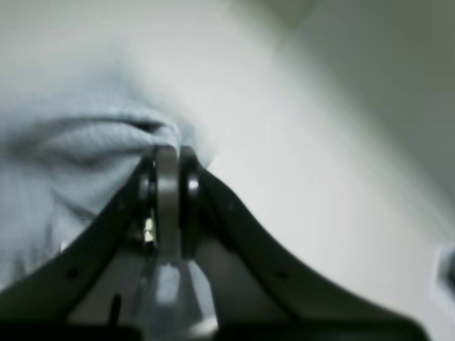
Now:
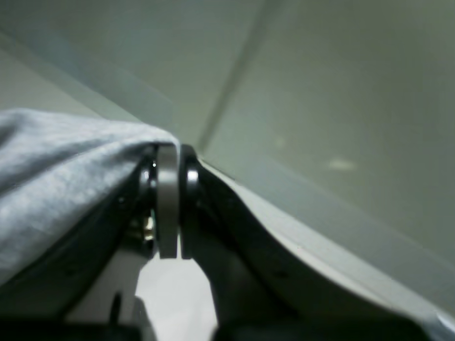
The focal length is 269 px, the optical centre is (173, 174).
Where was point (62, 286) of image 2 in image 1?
on the gripper
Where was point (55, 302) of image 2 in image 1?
on the gripper
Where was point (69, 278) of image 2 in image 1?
on the gripper
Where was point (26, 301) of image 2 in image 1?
on the gripper
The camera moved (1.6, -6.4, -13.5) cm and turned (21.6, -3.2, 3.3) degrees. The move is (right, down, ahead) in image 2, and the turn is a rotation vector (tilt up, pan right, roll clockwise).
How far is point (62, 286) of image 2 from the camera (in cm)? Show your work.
Match in image 1: it moves with the camera, so can't triangulate
Depth by eye ≈ 5.2 cm
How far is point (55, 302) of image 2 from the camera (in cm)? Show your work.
Match in image 1: it moves with the camera, so can't triangulate
Depth by eye ≈ 4.9 cm
